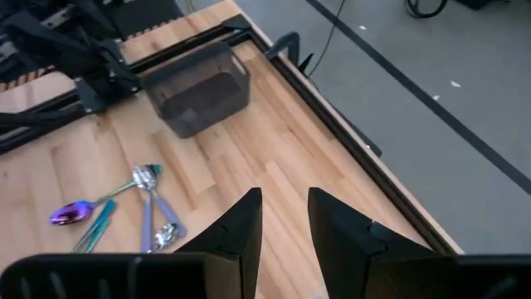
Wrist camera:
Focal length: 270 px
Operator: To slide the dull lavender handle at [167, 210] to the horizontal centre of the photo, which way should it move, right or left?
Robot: Right
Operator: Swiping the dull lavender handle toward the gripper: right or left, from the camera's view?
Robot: Right
